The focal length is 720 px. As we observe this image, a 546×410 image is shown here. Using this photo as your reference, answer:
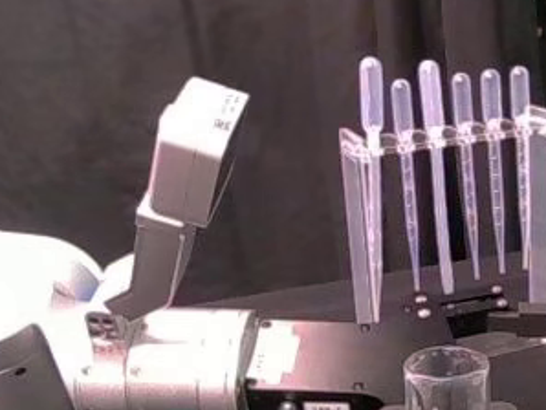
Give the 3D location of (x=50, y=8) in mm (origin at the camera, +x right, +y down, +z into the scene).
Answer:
(-321, -291, 1119)

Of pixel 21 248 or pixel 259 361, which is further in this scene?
pixel 21 248

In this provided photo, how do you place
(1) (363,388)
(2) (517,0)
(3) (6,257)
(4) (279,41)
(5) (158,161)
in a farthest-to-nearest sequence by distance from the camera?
(4) (279,41) → (2) (517,0) → (3) (6,257) → (1) (363,388) → (5) (158,161)

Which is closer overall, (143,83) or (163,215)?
(163,215)

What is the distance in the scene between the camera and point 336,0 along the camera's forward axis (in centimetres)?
106.1

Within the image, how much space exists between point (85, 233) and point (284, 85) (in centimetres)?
39.2

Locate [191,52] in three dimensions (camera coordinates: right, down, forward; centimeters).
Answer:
(-12.1, -23.5, 113.2)

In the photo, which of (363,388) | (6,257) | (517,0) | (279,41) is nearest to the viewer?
(363,388)

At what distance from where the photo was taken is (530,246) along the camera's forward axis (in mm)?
557

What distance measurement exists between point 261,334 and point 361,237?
17.2 cm

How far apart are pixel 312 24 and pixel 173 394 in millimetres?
856

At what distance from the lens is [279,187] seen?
1186mm

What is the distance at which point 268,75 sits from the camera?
3.739 feet

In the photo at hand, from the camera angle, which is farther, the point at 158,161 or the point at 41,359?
the point at 41,359

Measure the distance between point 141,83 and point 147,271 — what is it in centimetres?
87.6

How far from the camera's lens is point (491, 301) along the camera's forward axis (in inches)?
14.25

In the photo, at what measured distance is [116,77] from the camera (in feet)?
3.75

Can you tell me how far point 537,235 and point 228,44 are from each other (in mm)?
699

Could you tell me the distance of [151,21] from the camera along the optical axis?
3.677 ft

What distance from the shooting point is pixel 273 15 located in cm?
111.6

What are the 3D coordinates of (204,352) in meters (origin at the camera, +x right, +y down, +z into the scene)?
(-0.030, 0.067, 0.344)

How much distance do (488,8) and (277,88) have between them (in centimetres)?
43.4

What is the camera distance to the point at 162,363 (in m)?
0.34
